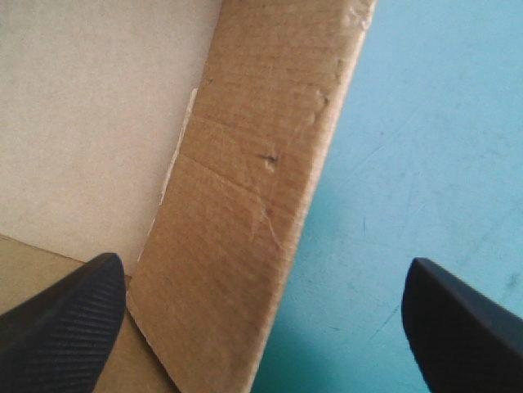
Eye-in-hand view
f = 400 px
1. How much reach is still needed along the approach axis to get level with the box @ (90, 159)? I need it in millimetres.
Close to 121mm.
2. Determine whether the gripper is lined up with the box @ (90, 159) to a tolerance of 50mm.
no
